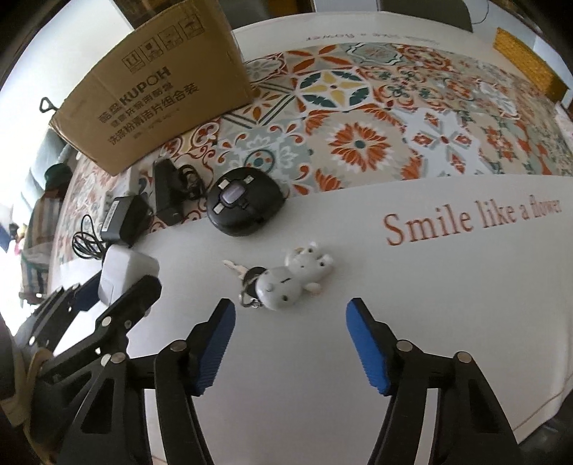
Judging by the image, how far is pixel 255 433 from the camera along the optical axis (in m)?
0.124

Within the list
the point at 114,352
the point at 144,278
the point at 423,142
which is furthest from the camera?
the point at 423,142

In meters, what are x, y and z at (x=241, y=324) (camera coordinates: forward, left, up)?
(0.151, 0.035, -0.057)

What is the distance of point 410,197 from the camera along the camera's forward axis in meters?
0.150

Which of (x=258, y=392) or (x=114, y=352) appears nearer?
(x=114, y=352)

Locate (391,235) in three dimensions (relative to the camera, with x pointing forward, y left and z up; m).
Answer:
(0.146, -0.072, 0.008)

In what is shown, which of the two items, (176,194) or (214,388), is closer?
(214,388)

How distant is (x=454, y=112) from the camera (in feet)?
0.535

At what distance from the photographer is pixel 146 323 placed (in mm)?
168

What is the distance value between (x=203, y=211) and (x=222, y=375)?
0.458ft

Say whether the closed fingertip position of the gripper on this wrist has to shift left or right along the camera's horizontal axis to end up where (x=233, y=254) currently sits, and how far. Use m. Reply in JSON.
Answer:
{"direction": "left", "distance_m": 0.045}

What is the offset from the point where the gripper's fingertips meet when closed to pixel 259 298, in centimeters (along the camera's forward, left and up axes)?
(0.1, 1.9, 0.5)

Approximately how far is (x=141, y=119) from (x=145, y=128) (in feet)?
0.052

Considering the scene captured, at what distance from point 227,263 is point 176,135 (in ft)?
0.621

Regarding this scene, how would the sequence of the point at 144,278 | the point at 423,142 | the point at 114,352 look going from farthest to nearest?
the point at 423,142 → the point at 144,278 → the point at 114,352

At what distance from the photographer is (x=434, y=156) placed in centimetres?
15.5

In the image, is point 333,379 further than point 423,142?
No

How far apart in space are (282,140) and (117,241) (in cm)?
19.2

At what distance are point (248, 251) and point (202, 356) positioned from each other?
0.102m

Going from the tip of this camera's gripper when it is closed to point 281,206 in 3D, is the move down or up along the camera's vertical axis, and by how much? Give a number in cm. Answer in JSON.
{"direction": "up", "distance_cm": 6.6}

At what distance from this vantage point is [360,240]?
0.150 meters

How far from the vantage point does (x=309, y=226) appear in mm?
161

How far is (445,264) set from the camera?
0.131 meters

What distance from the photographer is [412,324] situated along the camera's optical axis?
12.6cm

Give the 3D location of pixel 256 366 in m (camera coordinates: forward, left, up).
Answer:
(0.140, 0.024, -0.086)

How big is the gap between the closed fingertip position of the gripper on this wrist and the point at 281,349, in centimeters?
3.7

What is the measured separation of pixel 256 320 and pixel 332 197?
0.106 m
